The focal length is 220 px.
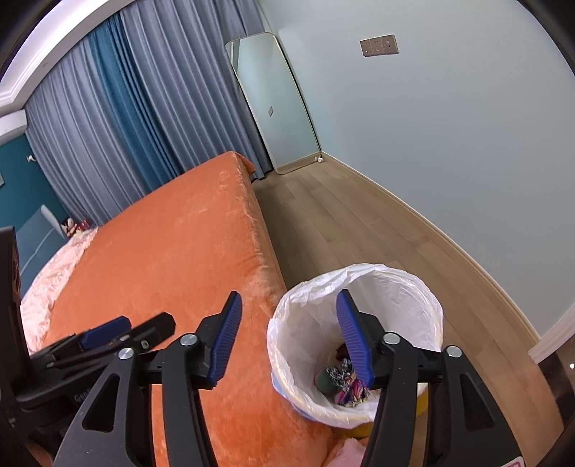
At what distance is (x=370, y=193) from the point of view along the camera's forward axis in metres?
1.432

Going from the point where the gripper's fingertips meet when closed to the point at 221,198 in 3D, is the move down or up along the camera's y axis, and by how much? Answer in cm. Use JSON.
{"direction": "up", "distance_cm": 21.2}

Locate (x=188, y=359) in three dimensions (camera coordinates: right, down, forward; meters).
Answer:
(-0.039, 0.046, 0.072)

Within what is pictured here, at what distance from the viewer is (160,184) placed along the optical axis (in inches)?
74.66

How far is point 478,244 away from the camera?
2.229 ft

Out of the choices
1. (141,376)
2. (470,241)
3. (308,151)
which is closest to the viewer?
(141,376)

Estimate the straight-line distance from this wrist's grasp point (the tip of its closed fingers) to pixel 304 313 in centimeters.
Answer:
25.6

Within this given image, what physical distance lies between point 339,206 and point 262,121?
1.152 meters

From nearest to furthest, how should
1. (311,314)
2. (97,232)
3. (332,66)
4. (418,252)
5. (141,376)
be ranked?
(141,376)
(311,314)
(418,252)
(332,66)
(97,232)

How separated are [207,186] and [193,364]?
1.096 m

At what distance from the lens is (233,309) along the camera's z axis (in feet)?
0.353

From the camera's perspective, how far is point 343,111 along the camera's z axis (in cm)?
131.2

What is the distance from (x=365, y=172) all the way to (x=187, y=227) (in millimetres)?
1228

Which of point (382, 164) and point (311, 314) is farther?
point (382, 164)

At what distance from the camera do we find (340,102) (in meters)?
1.276

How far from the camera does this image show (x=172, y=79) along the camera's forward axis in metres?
1.386

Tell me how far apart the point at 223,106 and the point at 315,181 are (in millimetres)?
1079

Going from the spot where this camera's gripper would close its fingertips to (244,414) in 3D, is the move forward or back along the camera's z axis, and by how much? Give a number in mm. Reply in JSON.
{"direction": "forward", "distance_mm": 127}

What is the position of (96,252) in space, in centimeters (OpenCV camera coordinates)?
(-125.8, 7.6, 105.6)

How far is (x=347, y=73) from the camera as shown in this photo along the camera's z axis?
1.005m

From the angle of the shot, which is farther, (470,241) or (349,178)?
(349,178)

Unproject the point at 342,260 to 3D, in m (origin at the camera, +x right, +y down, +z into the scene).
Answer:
(0.266, 0.097, 1.091)

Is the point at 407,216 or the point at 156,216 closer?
the point at 156,216

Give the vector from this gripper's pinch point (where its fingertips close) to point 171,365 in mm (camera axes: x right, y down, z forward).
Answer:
(-44, 9, -65)

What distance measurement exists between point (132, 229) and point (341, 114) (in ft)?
5.057

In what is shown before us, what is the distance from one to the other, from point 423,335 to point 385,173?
114.2 cm

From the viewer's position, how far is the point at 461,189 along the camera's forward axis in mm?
686
